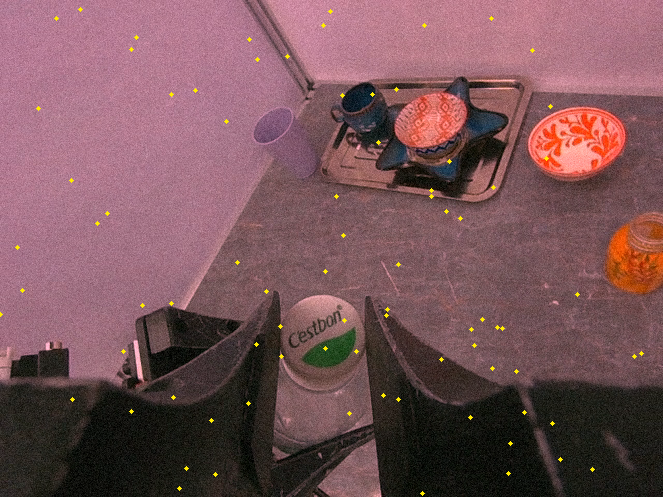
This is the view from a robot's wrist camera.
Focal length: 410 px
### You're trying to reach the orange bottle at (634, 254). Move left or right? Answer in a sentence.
To bring the tool in line with the orange bottle at (634, 254), nudge it right.

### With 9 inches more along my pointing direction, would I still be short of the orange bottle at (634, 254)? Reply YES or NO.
NO.

